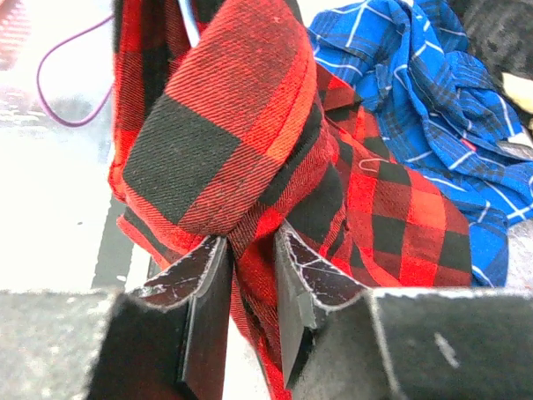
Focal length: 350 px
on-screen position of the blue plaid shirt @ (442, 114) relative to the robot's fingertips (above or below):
Above
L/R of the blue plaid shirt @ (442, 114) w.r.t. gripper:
Right
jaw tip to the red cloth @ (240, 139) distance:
46 mm
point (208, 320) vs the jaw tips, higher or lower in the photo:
Lower
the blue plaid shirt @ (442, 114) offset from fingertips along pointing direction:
295 mm
